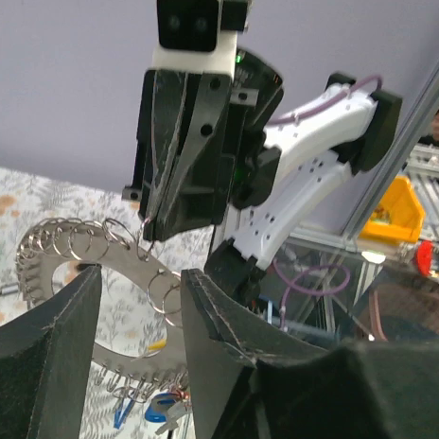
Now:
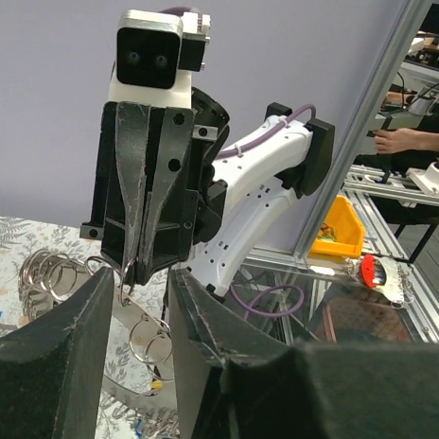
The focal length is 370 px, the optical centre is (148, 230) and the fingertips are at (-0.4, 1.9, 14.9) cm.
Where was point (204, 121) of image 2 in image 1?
[254, 86]
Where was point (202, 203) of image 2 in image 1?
[252, 170]
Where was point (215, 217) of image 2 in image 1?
[265, 183]
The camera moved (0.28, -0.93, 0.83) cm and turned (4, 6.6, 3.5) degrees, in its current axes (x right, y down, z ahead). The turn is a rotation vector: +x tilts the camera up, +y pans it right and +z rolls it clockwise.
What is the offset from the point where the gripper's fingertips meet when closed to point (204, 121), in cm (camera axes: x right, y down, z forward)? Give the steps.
Same point in image 1: (254, 86)
Lens distortion: small
Without the rotation = (254, 86) rotated by (-4, -6.6, -3.5) degrees = (199, 113)
Disparity in y = 113 − 121 = -8 px, too small to triangulate
Estimated depth ≈ 31.8 cm
Right of the camera = (x − centre x) × depth / focal length = (204 − 148) × 31.8 / 370 = 4.8 cm
Down from the camera = (y − centre y) × depth / focal length = (121 − 230) × 31.8 / 370 = -9.4 cm
Offset = (right, down, depth) − fingertips = (4.8, -9.4, 31.8) − (-0.4, 1.9, 14.9) = (5.2, -11.3, 16.9) cm
Between the fingers? no
